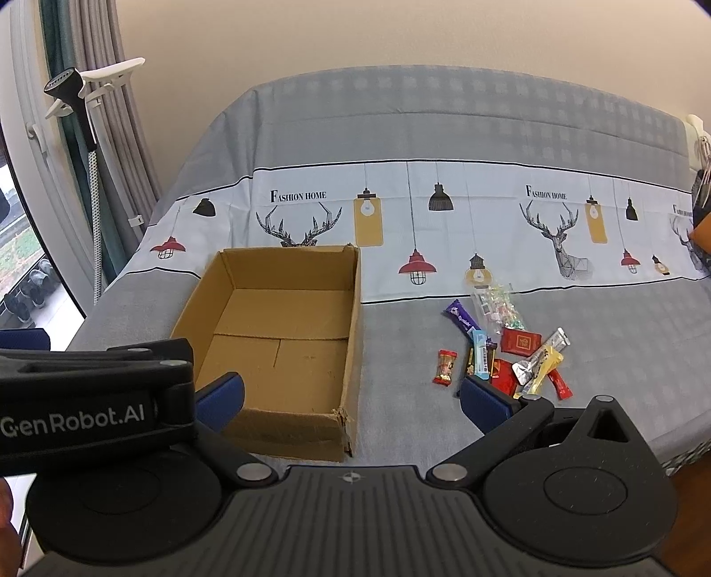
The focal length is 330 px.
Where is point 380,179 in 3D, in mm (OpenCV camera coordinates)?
(58, -276, 725)

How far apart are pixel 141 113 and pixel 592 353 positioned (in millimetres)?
1508

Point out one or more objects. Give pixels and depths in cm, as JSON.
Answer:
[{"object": "empty open cardboard box", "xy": [274, 341], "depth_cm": 58.4}, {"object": "pole", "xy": [113, 159], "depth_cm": 71.9}, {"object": "purple bar", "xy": [459, 317], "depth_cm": 60.7}, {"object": "small red candy", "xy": [445, 366], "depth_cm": 54.2}, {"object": "bed cover", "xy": [445, 132], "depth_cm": 70.8}]

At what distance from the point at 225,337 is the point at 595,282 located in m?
0.840

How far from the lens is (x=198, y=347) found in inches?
21.26

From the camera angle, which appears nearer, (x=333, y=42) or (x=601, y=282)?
(x=601, y=282)

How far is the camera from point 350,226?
2.385ft

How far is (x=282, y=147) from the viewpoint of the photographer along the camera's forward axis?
72.8cm

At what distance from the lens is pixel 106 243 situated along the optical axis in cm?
83.5

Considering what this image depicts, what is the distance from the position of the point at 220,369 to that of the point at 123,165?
0.841 metres

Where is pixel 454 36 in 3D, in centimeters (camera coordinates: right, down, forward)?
(27.4, -72.4, 66.6)

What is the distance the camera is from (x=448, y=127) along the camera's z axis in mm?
706

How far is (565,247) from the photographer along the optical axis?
2.275 ft

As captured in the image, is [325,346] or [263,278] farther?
[263,278]

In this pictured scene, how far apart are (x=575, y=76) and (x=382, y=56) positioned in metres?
0.586

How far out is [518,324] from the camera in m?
0.596

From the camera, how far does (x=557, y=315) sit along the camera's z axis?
0.601 meters

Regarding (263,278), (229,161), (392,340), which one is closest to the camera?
(392,340)
